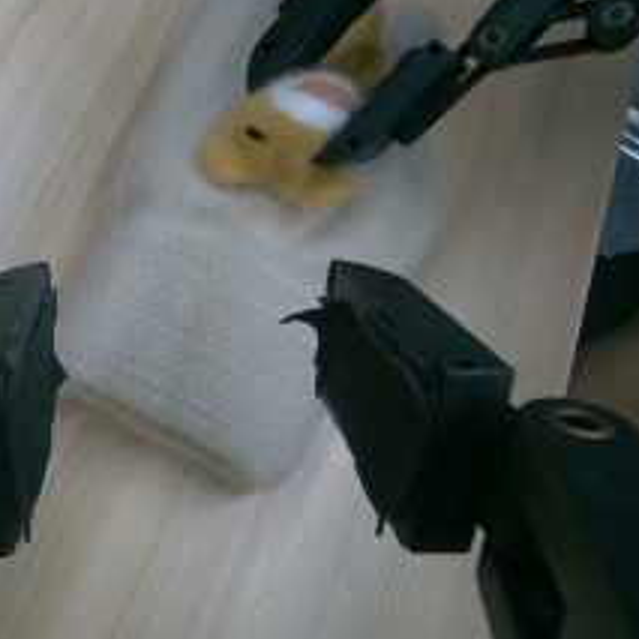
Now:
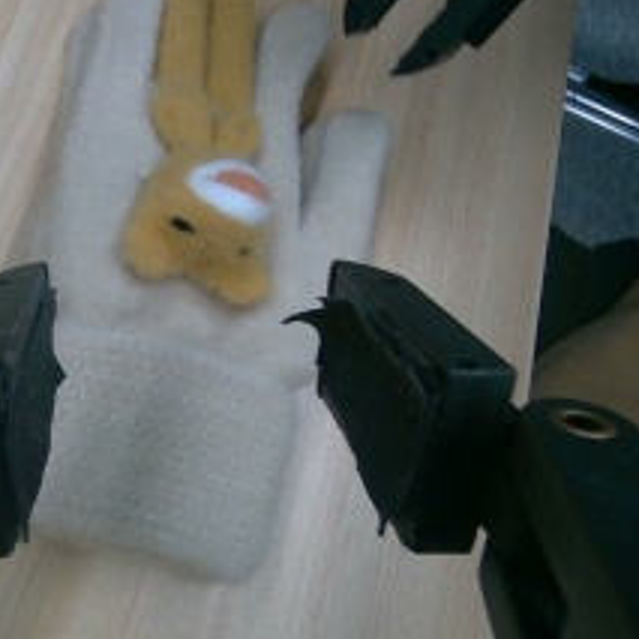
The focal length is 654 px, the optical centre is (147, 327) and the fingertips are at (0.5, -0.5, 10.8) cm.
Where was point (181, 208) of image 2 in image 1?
[256, 117]
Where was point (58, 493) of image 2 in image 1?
[112, 360]
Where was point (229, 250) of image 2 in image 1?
[300, 158]
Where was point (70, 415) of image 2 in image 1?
[136, 292]
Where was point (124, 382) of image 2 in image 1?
[192, 273]
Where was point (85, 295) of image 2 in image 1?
[168, 187]
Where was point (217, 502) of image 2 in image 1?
[258, 403]
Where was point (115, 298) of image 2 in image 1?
[195, 195]
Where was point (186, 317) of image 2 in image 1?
[257, 224]
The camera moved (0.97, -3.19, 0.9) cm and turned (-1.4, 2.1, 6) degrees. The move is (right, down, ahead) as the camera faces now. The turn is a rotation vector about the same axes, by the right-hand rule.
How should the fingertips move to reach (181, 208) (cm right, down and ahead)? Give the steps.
In image 1: (256, 117)
Lens distortion: small
With the camera's turn undone = (256, 117) rotated by (1.4, -2.1, -6) degrees = (209, 91)
Parallax in y = 91 − 208 = -117 px
Pixels from centre = 91 − 327 = -236 px
Depth = (focal length × move down − pixels from centre × move ahead) ÷ parallax = (654 × (-3.19) − (-236) × 0.9) ÷ (-117) = (-2086.26 − (-212.4)) ÷ (-117) = -1873.86 ÷ (-117) = 16.0 cm
Right of the camera = (x − centre x) × depth ÷ focal length = (181 − 147) × 16.0 ÷ 654 = 0.8 cm
Down from the camera = (y − centre y) × depth ÷ focal length = (208 − 327) × 16.0 ÷ 654 = -2.9 cm
From the fingertips = (right, down, depth) − fingertips = (0.8, -2.9, 16.0) − (0.5, -0.5, 10.8) = (0.3, -2.4, 5.2) cm
Is that point where the fingertips would close? no
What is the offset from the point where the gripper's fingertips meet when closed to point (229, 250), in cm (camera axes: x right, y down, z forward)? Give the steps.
In image 1: (300, 158)
Lens distortion: small
With the camera's turn undone = (300, 158) rotated by (1.4, -2.1, -6) degrees = (257, 128)
Parallax in y = 128 − 250 = -122 px
Pixels from centre = 128 − 327 = -199 px
Depth = (focal length × move down − pixels from centre × move ahead) ÷ parallax = (654 × (-3.19) − (-199) × 0.9) ÷ (-122) = (-2086.26 − (-179.1)) ÷ (-122) = -1907.16 ÷ (-122) = 15.6 cm
Right of the camera = (x − centre x) × depth ÷ focal length = (229 − 147) × 15.6 ÷ 654 = 2.0 cm
Down from the camera = (y − centre y) × depth ÷ focal length = (250 − 327) × 15.6 ÷ 654 = -1.8 cm
From the fingertips = (right, down, depth) − fingertips = (2.0, -1.8, 15.6) − (0.5, -0.5, 10.8) = (1.5, -1.3, 4.8) cm
Is that point where the fingertips would close? no
